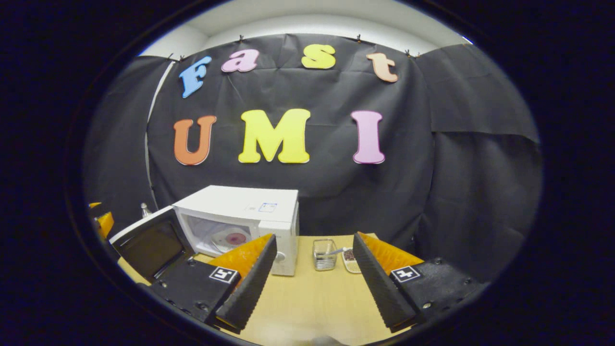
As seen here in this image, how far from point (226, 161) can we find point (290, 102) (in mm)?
474

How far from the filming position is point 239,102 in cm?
63.3

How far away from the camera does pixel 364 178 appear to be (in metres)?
0.755

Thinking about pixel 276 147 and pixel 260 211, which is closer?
pixel 260 211

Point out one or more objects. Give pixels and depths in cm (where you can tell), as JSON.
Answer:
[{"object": "small dish", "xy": [350, 259], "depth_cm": 48.0}, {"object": "wire basket", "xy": [324, 254]}, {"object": "bench", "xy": [312, 293], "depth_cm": 33.5}]

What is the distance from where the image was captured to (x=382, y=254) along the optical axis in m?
0.094

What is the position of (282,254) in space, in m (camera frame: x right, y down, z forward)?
(-0.072, 0.237, 0.363)

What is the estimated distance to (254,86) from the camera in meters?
0.631

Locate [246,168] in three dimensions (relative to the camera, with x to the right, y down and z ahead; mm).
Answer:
(-308, -49, 714)

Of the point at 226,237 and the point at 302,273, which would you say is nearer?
the point at 302,273

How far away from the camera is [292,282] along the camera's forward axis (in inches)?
15.02

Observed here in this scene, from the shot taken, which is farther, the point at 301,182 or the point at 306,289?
the point at 301,182

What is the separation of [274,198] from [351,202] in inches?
17.10

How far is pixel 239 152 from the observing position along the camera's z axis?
2.253 feet

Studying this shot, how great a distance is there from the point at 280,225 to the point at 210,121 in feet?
2.323

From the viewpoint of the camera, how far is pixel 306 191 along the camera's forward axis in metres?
0.771

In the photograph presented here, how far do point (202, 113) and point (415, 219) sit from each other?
1.481 metres

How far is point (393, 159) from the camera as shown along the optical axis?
0.733 m
